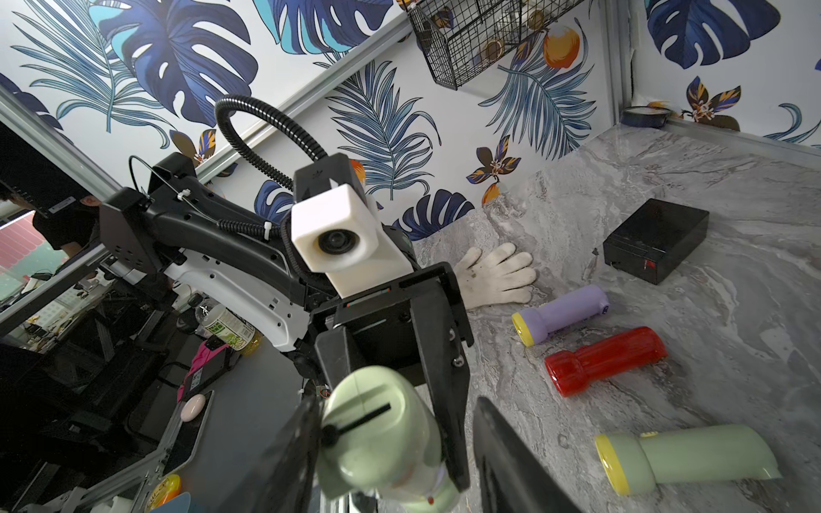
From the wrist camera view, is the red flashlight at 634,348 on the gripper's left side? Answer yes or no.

no

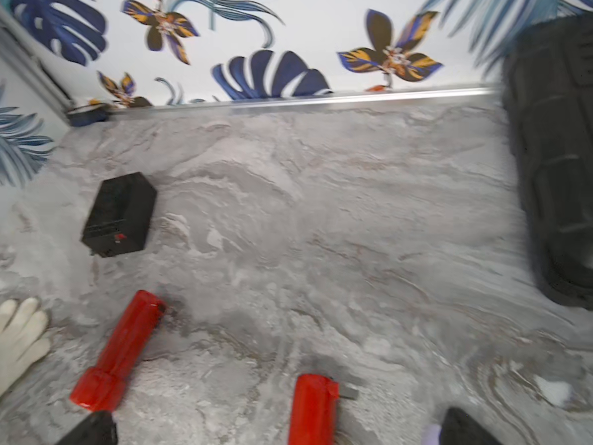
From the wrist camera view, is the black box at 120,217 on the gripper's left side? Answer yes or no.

yes

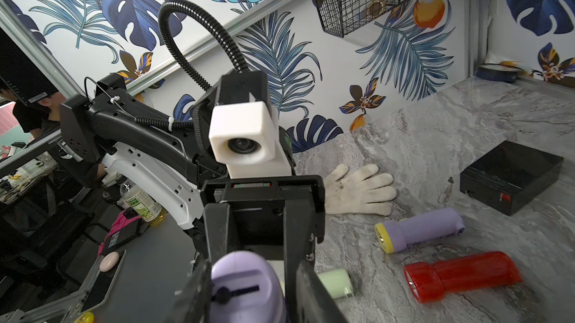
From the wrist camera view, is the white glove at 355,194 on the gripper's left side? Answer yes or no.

no

